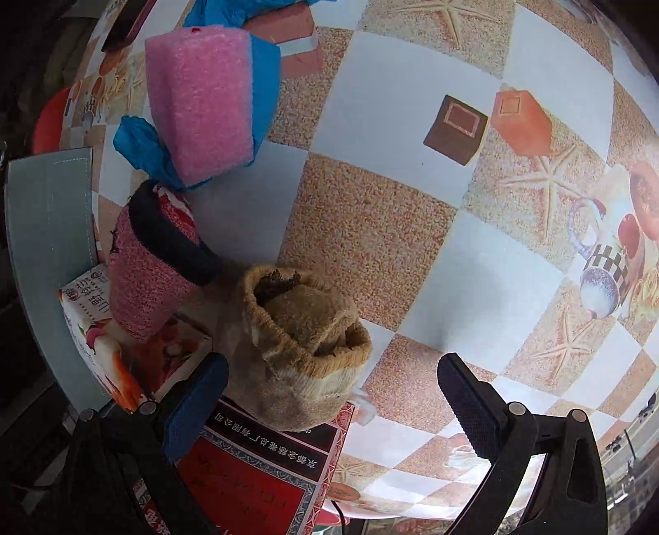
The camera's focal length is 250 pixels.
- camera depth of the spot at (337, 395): 3.6 in
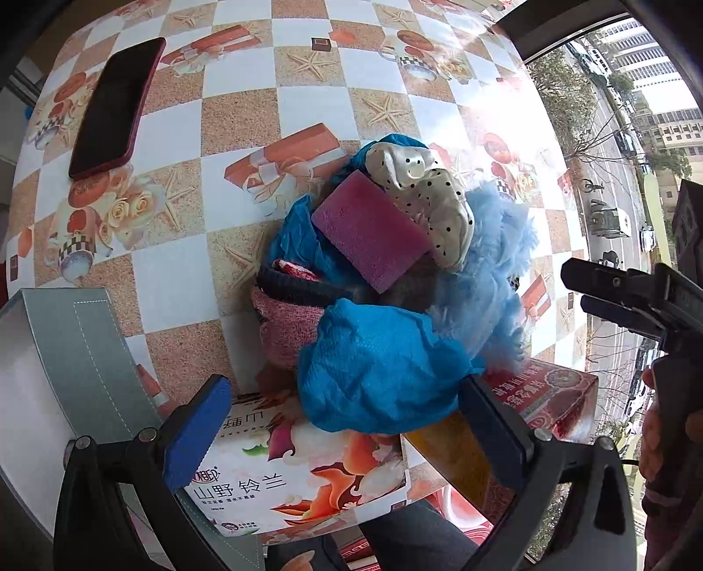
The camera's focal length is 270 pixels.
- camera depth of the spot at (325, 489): 5.7 in
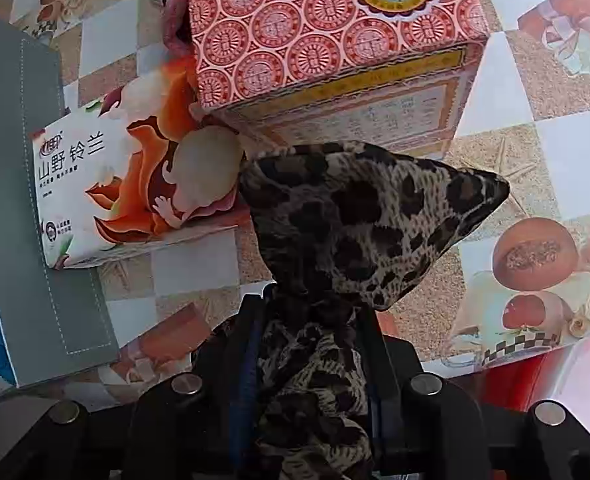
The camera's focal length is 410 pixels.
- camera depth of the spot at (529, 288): 8.0 in
